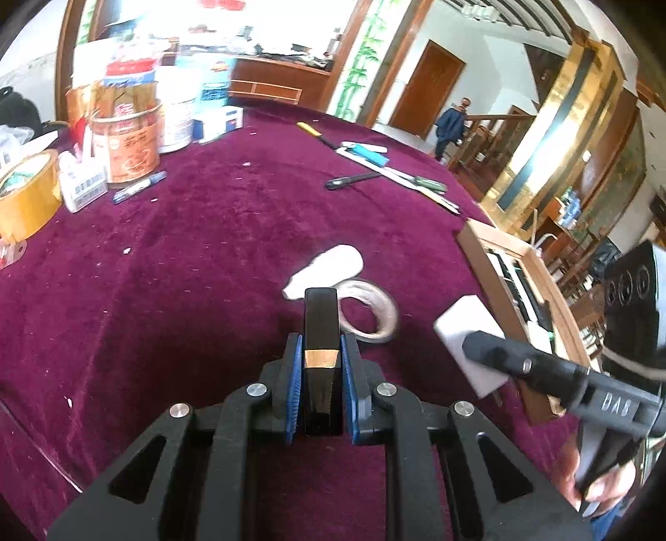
How far off is point x=517, y=241 from point x=143, y=338?
A: 21.2in
B: 9.9in
A
What distance separates point x=309, y=168 from the camera?
A: 13.4in
B: 28.6in
C: 19.6in
A
How far back from point x=206, y=420 is point x=520, y=147 along the optical axis?
A: 8.7in
B: 29.9in
C: 16.1in
D: 55.4in
D
